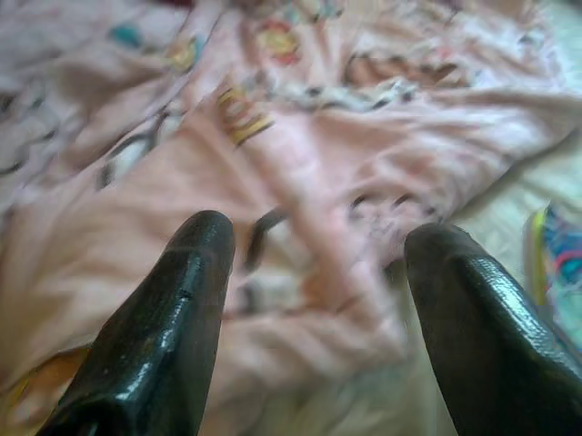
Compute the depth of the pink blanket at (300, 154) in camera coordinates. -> 0.299 m or so.
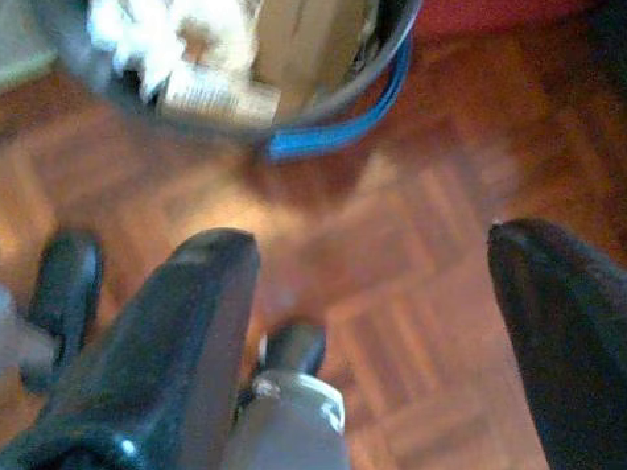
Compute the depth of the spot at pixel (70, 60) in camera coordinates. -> 0.376 m or so.
